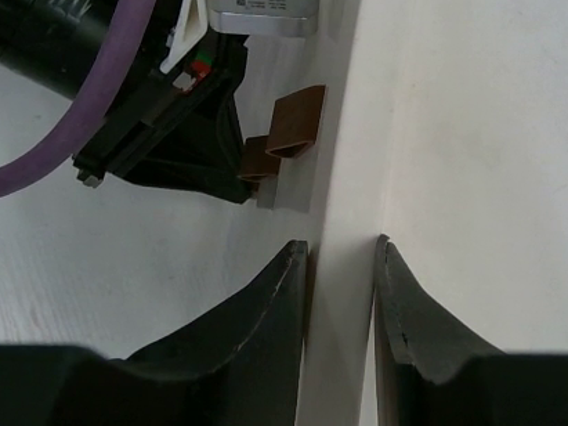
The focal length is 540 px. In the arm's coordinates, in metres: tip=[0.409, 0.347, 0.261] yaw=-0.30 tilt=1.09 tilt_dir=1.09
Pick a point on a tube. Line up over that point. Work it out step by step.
Tube: at (21, 179)
Going straight down, the gripper lands at: (341, 255)
Gap right in the picture ≈ -0.100 m
Gap up in the picture ≈ 0.028 m
Picture right, in the arm's axes = (cos(yaw), sin(yaw)) = (cos(-0.30), sin(-0.30)) = (0.955, -0.296)
Picture up, in the arm's axes = (-sin(yaw), cos(yaw)) = (0.296, 0.955)
Move = gap right × picture right + gap up × picture up = -0.100 × (0.955, -0.296) + 0.028 × (0.296, 0.955) = (-0.087, 0.056) m
Target = tip + move = (0.409, 0.347) + (-0.087, 0.056) = (0.322, 0.403) m
Distance to move = √((-0.087)² + 0.056²) = 0.103 m
Lined up to begin with (within 0.02 m)? 0.103 ≥ 0.02, so no
